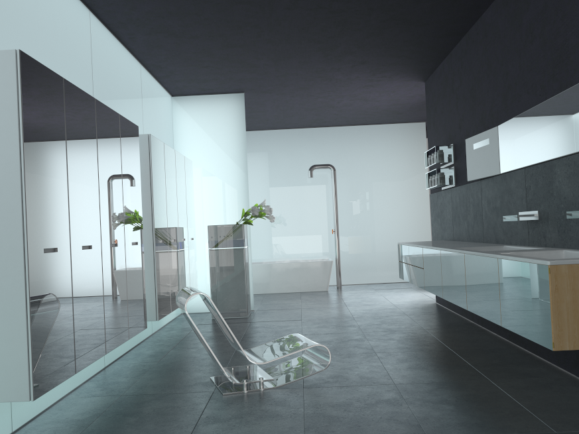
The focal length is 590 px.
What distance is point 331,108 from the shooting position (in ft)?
39.4

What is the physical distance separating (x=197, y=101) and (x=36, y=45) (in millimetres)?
5389

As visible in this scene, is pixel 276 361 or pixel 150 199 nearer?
pixel 276 361

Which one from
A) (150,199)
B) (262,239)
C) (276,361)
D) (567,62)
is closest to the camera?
(567,62)

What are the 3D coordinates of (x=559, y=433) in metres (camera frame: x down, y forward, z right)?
(1.36, 3.68, 1.69)

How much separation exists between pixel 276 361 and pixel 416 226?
8531mm

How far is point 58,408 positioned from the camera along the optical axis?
472 centimetres

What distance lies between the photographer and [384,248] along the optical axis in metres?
13.9

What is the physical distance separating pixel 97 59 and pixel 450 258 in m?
4.32

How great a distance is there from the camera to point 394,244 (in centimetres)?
1391

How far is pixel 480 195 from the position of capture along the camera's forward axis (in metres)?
7.28

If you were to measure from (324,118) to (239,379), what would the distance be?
28.7 feet

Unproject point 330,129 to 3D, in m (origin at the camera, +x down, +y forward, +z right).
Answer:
(-2.08, 14.00, 0.98)

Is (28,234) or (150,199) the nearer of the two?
(28,234)

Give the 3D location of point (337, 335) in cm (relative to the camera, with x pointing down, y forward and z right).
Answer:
(149, 739, 61)

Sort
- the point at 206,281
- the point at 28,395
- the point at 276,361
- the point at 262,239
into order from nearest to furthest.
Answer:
1. the point at 28,395
2. the point at 276,361
3. the point at 206,281
4. the point at 262,239

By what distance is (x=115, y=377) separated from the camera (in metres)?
5.70

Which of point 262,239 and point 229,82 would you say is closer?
point 229,82

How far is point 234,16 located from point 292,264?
698cm

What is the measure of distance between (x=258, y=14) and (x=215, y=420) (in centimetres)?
444

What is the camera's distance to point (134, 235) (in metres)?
6.07

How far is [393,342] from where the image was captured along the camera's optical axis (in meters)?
6.81

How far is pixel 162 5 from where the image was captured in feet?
20.4
